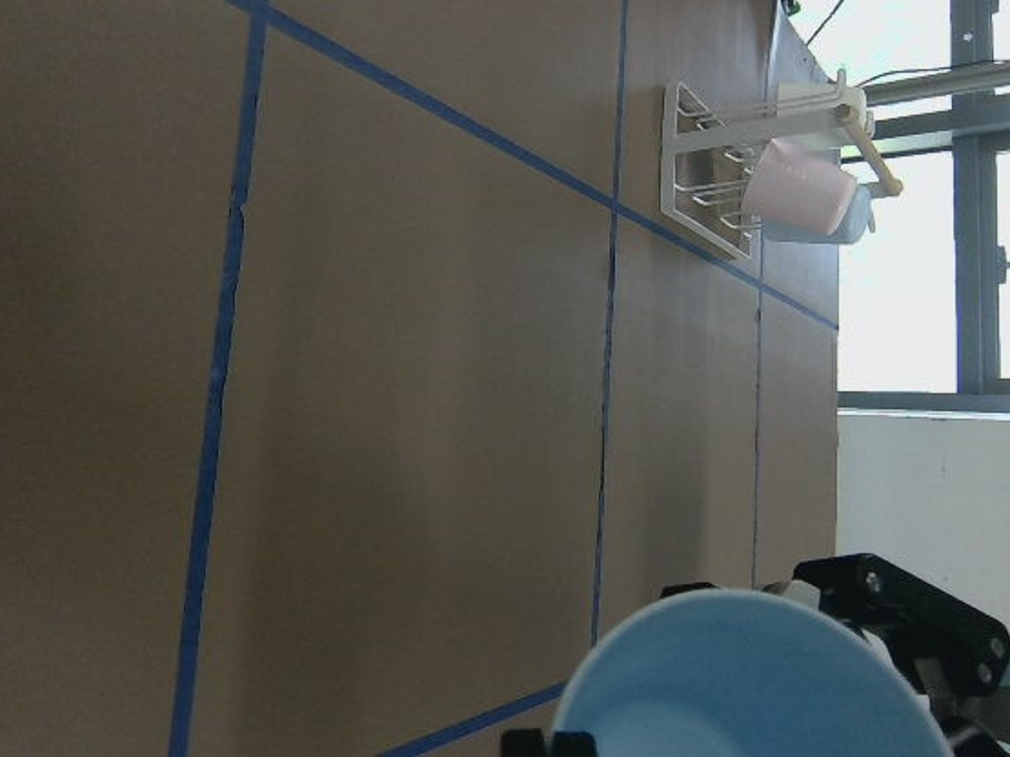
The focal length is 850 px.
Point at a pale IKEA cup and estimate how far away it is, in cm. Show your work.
Location: (797, 188)
Endpoints: (753, 169), (843, 214)
Span in the image = √((843 - 753)² + (214 - 169)²) = 101 px
Real span ≈ 8.9 cm
Distance from the camera = focal length × real span / span in the image = 850 × 8.9 / 101 = 74.9 cm
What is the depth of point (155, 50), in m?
0.38
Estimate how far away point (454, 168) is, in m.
0.56
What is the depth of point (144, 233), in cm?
37.4
